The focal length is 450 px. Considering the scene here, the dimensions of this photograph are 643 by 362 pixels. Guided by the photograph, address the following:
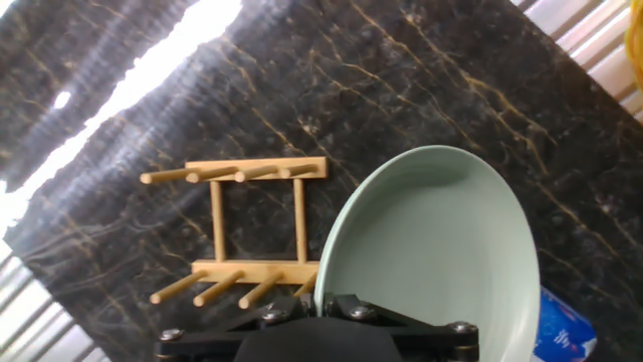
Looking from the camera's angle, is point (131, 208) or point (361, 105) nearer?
point (361, 105)

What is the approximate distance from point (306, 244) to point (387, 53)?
215mm

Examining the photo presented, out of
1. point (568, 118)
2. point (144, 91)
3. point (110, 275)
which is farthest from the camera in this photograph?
point (110, 275)

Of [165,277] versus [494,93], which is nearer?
[494,93]

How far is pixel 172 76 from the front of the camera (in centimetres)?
50.4

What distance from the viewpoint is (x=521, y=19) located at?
418 millimetres

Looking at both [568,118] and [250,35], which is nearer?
[568,118]

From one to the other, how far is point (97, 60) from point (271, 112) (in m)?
0.217

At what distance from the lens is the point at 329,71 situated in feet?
1.522

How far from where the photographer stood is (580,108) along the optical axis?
16.38 inches

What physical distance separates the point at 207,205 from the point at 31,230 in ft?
0.810

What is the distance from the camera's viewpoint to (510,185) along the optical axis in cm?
43.7

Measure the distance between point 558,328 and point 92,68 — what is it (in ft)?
1.805

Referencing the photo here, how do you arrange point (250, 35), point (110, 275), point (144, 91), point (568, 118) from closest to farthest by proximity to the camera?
point (568, 118), point (250, 35), point (144, 91), point (110, 275)

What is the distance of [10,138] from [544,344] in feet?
2.082

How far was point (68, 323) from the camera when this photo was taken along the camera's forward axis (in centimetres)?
58.0

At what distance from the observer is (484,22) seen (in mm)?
425

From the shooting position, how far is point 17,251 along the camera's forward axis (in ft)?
1.916

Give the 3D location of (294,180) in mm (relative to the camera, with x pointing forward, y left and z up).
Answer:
(481, 31, -4)

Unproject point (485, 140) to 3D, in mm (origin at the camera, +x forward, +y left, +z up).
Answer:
(437, -155, 35)

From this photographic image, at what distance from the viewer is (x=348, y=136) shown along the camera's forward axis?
46.7cm

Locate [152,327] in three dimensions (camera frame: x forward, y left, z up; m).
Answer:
(0.551, 0.208, -0.182)

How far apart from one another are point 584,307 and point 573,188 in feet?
0.378
